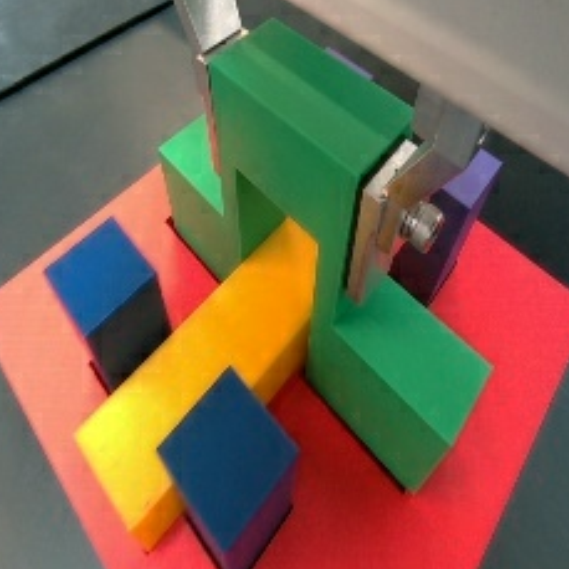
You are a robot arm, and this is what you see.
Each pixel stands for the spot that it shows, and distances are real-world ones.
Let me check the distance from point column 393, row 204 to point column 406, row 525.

10.4 cm or so.

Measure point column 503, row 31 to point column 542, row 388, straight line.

Best guess: 16.6 cm.

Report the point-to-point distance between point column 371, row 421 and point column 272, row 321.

Best guess: 5.1 cm.

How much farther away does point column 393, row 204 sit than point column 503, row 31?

Roughly 4.3 cm farther from the camera.

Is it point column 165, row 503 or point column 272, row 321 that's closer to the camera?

Point column 165, row 503.

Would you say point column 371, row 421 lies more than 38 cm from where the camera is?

no

